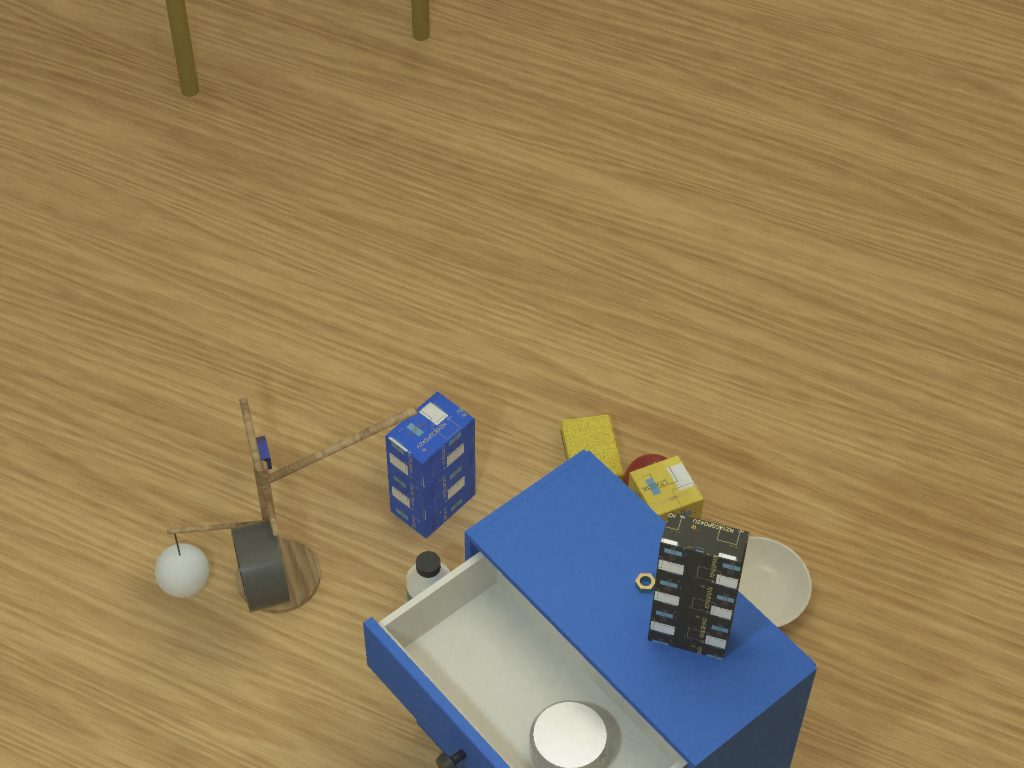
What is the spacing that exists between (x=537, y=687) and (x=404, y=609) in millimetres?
171

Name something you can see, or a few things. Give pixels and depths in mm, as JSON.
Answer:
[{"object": "box", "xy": [431, 464], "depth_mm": 2347}]

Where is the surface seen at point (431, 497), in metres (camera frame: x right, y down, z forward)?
(-0.102, 0.143, 2.401)

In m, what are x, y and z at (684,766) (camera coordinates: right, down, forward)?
(0.176, 0.391, 1.943)

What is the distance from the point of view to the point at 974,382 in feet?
8.617

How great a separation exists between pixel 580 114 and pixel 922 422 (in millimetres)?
744

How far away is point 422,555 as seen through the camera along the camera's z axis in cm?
229.3

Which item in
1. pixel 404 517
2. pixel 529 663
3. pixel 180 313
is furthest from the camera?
pixel 180 313

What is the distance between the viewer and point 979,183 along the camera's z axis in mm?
2860

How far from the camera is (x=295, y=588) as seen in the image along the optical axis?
2395 mm

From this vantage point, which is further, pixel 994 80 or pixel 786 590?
pixel 994 80

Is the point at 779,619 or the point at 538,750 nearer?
the point at 538,750

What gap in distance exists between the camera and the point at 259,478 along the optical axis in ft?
7.324

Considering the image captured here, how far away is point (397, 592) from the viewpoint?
94.86 inches

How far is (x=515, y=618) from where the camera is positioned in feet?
6.993

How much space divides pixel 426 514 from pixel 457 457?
8.6 cm

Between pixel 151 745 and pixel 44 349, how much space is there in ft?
2.117

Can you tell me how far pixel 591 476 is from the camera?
212.8 cm
